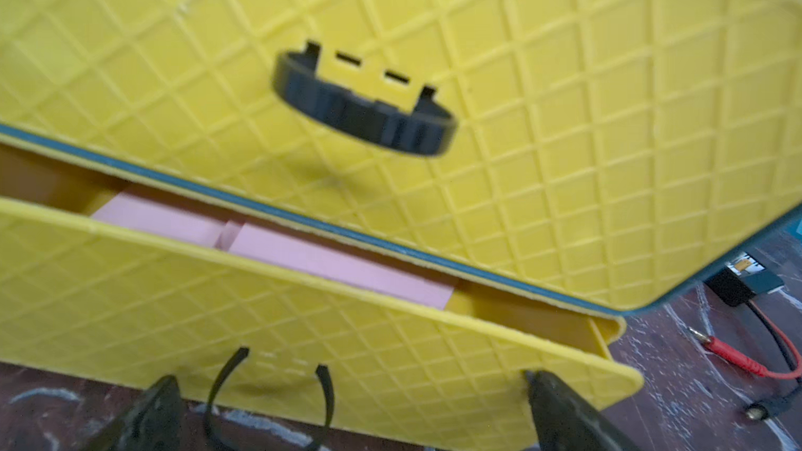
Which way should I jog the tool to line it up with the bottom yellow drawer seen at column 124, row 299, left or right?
Left.
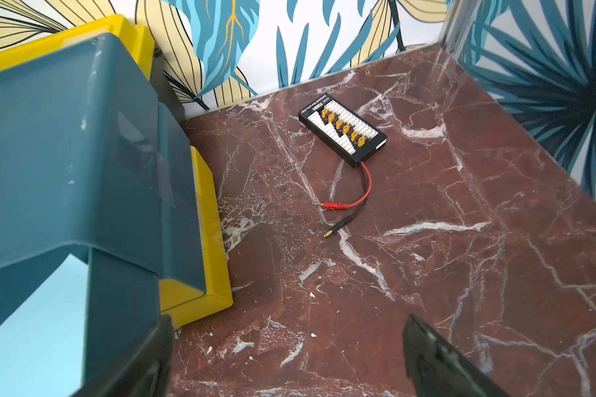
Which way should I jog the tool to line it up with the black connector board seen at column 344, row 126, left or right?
Right.
